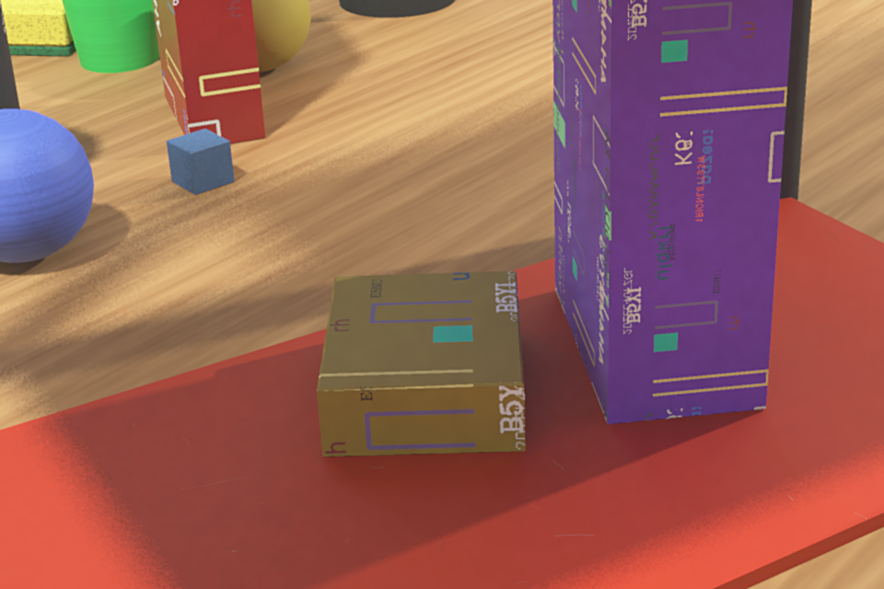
Input: Edge to edge, how wide is the block at (x=200, y=161)? Use cm. Return JSON.
Output: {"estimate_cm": 3.0}
Input: Can I get the width of the box at (x=423, y=365)? Use cm. Return JSON.
Output: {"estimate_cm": 6.8}
Input: camera to the box at (x=423, y=365) distance pls
Use cm. Return JSON.
Output: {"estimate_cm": 52.5}
Input: Find the depth of the block at (x=200, y=161). Use cm. Return JSON.
Output: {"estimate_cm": 73.7}
